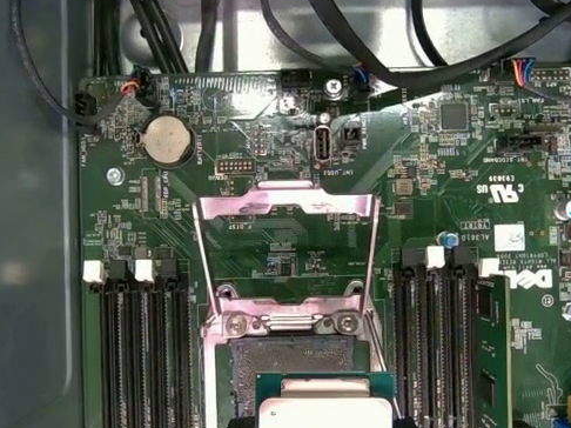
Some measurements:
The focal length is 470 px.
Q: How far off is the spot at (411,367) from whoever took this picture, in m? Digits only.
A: 0.191
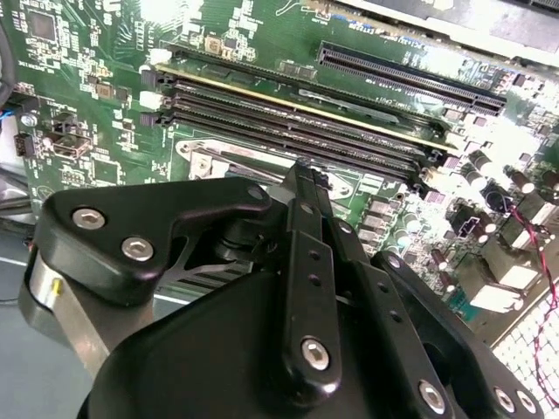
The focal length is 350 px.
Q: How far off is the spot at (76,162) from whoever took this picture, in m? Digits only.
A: 0.205
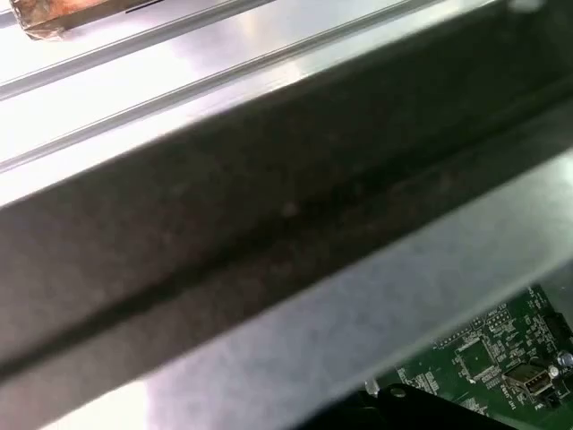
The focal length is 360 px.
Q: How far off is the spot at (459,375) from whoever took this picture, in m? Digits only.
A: 0.172
